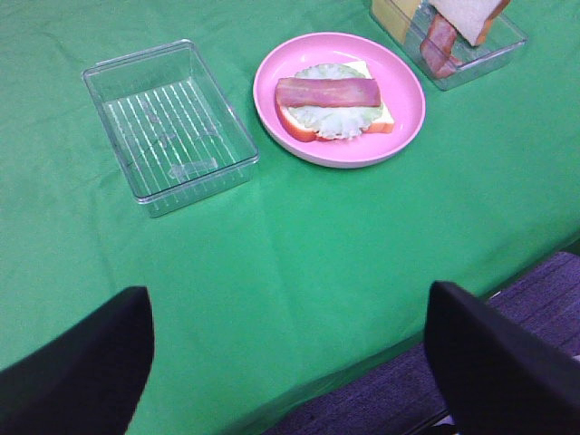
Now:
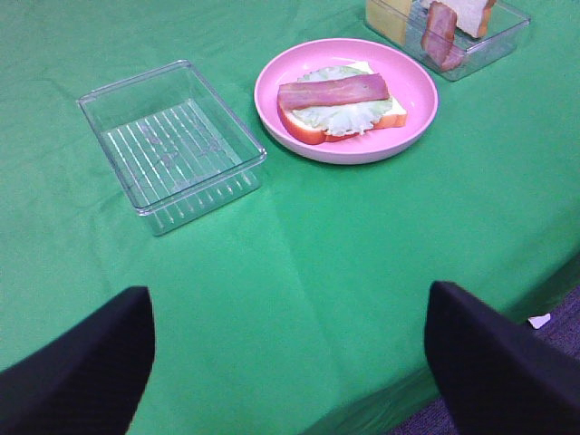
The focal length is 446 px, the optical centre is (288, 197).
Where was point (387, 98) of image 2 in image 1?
[378, 105]
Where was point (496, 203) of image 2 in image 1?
[459, 220]
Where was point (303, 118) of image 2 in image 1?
[297, 116]
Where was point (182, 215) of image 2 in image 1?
[177, 201]
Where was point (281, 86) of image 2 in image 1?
[280, 80]
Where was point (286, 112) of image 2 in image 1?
[282, 108]
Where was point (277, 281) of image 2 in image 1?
[259, 273]
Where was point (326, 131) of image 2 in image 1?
[317, 133]
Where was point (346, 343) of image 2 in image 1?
[312, 335]
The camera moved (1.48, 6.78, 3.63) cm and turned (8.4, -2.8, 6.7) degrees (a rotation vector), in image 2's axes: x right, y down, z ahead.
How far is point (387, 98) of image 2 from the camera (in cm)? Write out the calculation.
Match in image 1: (378, 105)
Lens distortion: small
Corrected for the turn = (378, 105) rotated by (-8.4, 2.8, -6.7) degrees = (391, 160)
Disparity in y = 160 − 98 = 62 px
Pixels from centre = 160 − 197 = -37 px
Depth = (focal length × move down − pixels from centre × move ahead) / disparity = (446 × 6.78 − (-37) × 3.63) / 62 = (3023.88 − (-134.31)) / 62 = 3158.19 / 62 = 50.9 cm
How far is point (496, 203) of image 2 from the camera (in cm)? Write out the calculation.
Match in image 1: (459, 220)
Lens distortion: small
Corrected for the turn = (459, 220) rotated by (-8.4, 2.8, -6.7) degrees = (493, 265)
Disparity in y = 265 − 203 = 62 px
Pixels from centre = 265 − 197 = 68 px
Depth = (focal length × move down − pixels from centre × move ahead) / disparity = (446 × 6.78 − 68 × 3.63) / 62 = (3023.88 − 246.84) / 62 = 2777.04 / 62 = 44.8 cm
